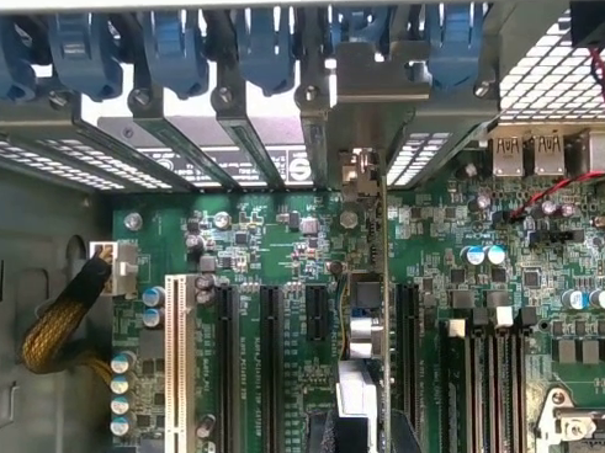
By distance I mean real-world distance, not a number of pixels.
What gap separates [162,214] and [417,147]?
133 millimetres

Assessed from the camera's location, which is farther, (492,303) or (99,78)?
(492,303)

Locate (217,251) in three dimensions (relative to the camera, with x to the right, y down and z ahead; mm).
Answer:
(-39, 12, 227)

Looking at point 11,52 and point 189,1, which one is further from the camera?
point 11,52

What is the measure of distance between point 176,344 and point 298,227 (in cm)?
7.5

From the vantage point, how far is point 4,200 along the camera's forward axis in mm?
168

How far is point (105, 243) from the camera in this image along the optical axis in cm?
20.5

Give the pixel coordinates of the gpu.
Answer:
[382, 315]

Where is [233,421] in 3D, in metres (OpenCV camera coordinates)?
(-0.031, 0.089, 0.218)

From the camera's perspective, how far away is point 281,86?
0.367 ft

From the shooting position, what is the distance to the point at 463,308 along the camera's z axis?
21.4 centimetres

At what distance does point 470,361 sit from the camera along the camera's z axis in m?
0.20

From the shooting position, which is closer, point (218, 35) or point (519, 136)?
point (218, 35)

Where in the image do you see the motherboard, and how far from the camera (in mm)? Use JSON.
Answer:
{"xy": [285, 254], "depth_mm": 225}

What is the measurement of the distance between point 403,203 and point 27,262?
0.16 meters

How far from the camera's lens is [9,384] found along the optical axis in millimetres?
167

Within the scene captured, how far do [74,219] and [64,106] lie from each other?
0.338 ft

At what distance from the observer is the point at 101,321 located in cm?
22.1

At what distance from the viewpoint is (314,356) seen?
220mm
